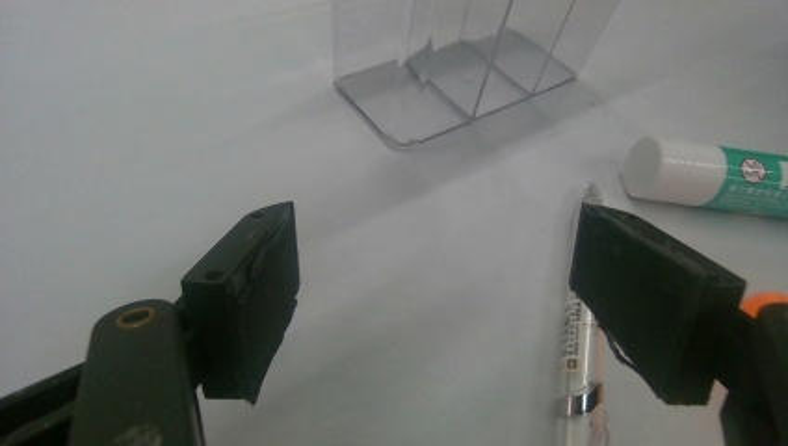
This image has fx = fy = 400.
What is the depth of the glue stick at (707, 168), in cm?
15.5
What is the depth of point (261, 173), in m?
0.158
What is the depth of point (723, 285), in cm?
6.3
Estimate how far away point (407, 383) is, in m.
0.116
